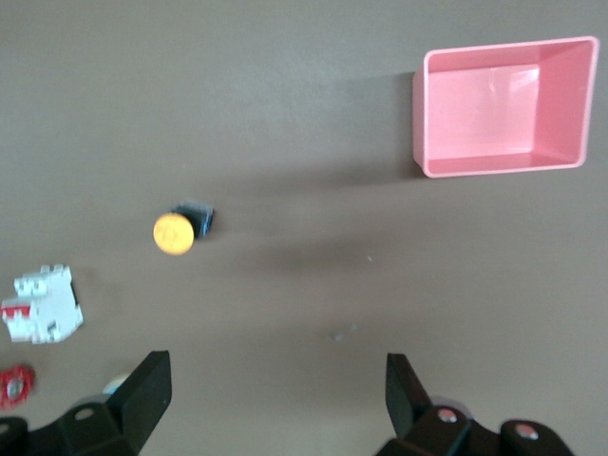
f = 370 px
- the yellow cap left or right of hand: Left.
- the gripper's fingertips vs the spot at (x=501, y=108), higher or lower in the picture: Lower.
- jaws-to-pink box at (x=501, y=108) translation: Right: 22cm, up: 16cm and forward: 24cm.
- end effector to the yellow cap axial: 19cm.
